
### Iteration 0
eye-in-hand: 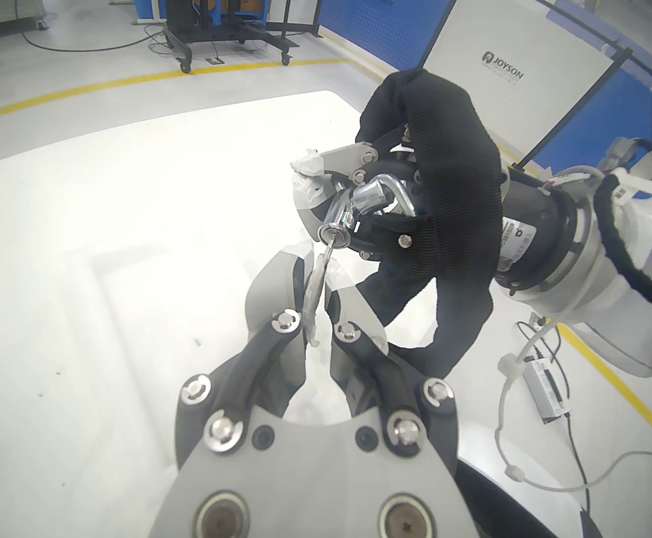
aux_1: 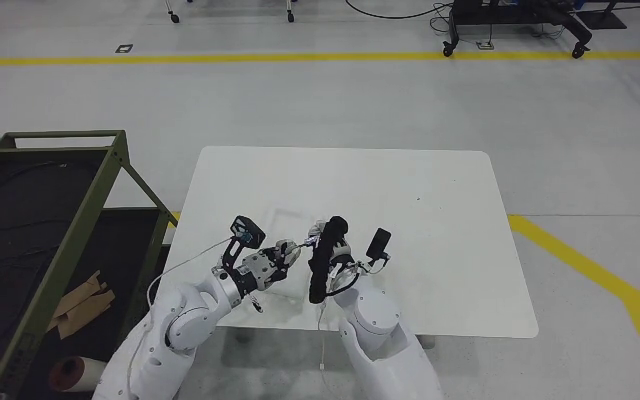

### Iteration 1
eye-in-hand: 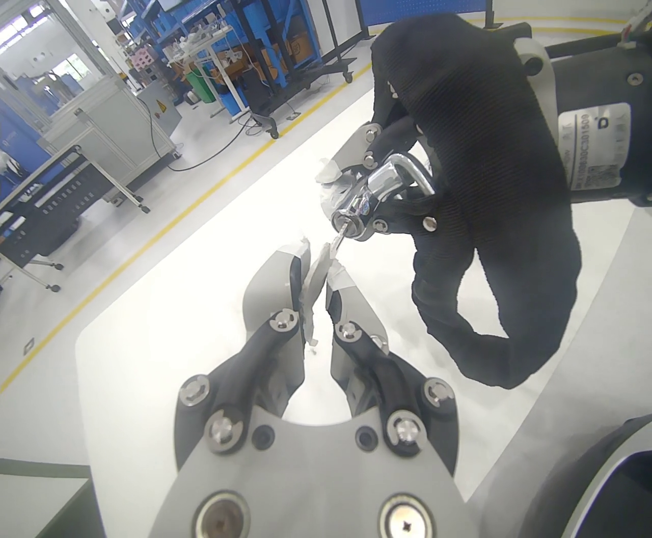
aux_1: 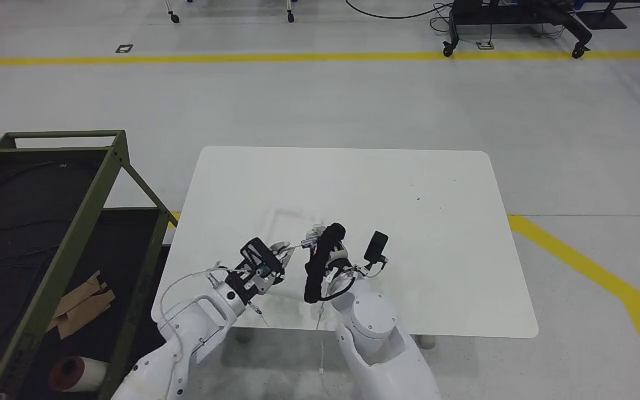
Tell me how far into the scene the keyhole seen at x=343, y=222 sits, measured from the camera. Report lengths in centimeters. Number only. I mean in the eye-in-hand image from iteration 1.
13.8
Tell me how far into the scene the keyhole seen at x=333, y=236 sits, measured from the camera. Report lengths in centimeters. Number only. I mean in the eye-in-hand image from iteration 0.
13.5
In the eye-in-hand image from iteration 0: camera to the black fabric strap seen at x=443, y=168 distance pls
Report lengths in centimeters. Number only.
11.1
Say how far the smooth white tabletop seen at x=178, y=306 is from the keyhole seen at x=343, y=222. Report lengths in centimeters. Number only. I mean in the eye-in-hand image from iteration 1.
40.3
